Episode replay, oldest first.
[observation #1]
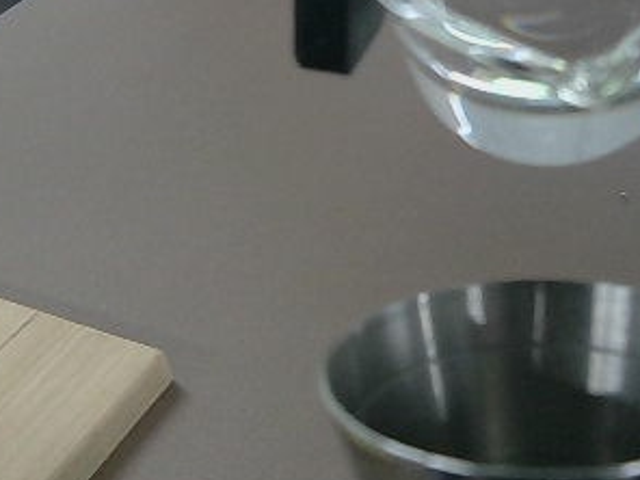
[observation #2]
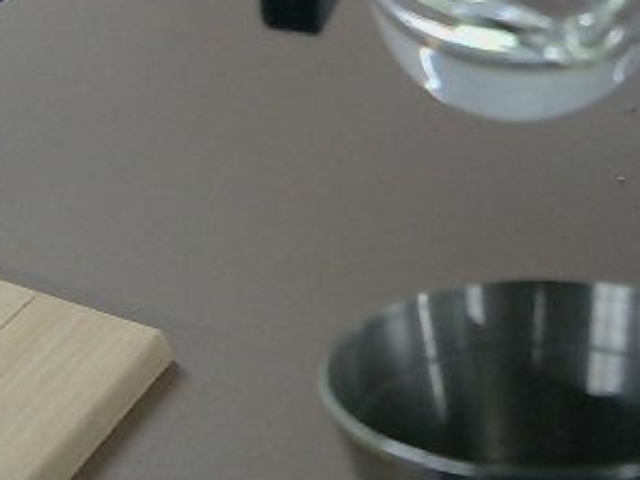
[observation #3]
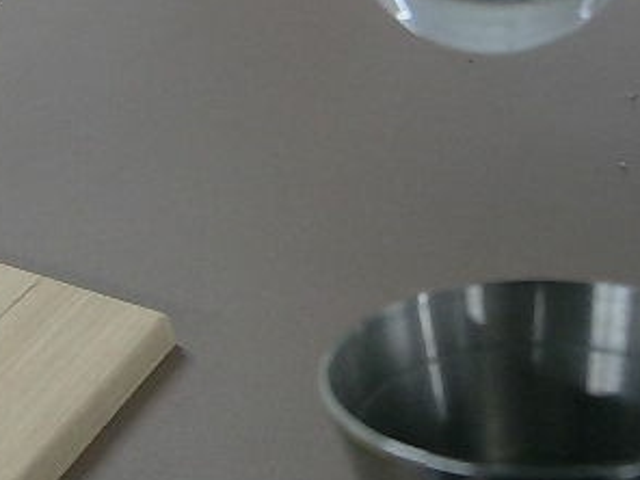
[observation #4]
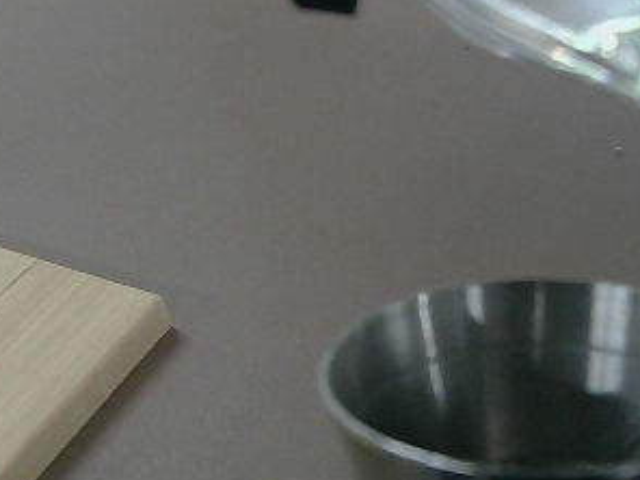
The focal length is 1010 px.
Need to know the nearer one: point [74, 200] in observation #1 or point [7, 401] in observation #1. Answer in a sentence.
The nearer one is point [7, 401] in observation #1.
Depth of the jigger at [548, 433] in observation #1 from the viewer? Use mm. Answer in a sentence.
I'd say 116 mm.
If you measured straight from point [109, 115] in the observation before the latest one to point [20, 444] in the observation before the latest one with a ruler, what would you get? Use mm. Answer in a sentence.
It's about 234 mm.
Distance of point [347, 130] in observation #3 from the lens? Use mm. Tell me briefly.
510 mm from the camera.
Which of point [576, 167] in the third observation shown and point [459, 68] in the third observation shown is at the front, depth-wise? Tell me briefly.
point [576, 167] in the third observation shown
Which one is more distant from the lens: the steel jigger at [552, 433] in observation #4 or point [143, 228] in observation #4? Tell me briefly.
Looks like point [143, 228] in observation #4.
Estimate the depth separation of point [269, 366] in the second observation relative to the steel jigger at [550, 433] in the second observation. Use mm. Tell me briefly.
By about 282 mm.
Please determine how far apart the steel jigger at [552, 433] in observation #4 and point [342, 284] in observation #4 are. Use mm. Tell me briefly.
Somewhere around 278 mm.
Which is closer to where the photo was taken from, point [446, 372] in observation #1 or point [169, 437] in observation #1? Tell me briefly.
Looks like point [446, 372] in observation #1.
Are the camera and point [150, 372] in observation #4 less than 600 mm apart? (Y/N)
Y.
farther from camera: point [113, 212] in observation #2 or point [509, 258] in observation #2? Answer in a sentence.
Point [113, 212] in observation #2 is further away.
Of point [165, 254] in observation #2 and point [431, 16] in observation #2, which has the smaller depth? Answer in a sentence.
Point [431, 16] in observation #2 is closer to the camera.
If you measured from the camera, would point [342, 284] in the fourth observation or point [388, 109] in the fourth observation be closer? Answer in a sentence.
That would be point [342, 284] in the fourth observation.
